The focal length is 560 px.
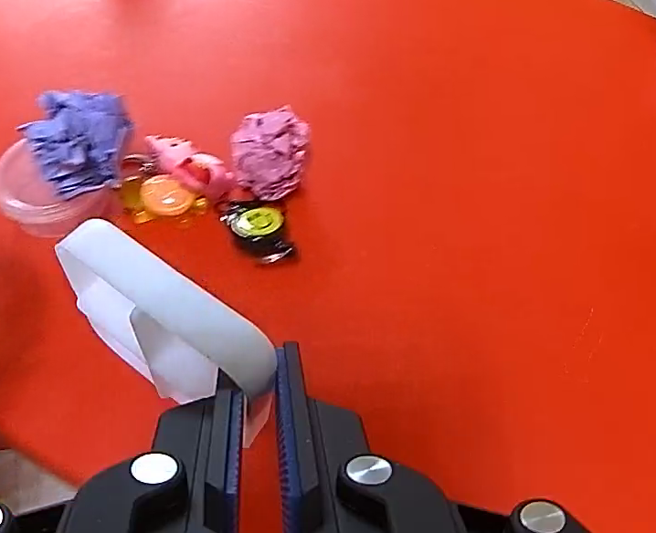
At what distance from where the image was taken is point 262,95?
316 millimetres

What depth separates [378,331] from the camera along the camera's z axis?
0.760 ft

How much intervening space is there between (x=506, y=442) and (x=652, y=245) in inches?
5.88

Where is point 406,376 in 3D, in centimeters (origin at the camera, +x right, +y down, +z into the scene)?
(3.2, 4.4, 22.0)

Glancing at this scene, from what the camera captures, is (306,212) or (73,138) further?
(306,212)

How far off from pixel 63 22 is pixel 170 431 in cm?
37.8

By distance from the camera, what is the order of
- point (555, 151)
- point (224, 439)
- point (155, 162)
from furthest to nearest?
point (555, 151) > point (155, 162) > point (224, 439)

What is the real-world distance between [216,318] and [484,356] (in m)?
0.152

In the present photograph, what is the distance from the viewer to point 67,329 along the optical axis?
8.57 inches

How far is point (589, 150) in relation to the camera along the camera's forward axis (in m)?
0.313

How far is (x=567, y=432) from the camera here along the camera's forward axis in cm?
20.9

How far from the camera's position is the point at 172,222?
0.839 ft

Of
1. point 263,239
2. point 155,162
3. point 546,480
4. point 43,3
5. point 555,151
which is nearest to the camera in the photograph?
point 546,480

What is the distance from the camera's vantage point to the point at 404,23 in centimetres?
37.8

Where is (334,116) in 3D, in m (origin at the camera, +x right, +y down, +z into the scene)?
(0.005, -0.084, 0.309)

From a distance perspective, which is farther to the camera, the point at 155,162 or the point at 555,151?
the point at 555,151

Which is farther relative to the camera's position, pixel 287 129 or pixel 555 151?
pixel 555 151

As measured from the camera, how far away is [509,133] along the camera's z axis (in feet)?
1.029

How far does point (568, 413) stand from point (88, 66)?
339 millimetres

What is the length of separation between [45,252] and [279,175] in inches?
4.56

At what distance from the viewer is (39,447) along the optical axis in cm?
18.7

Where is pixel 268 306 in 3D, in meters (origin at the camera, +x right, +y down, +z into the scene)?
(-0.025, 0.017, 0.234)

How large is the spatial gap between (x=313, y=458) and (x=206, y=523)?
0.068ft
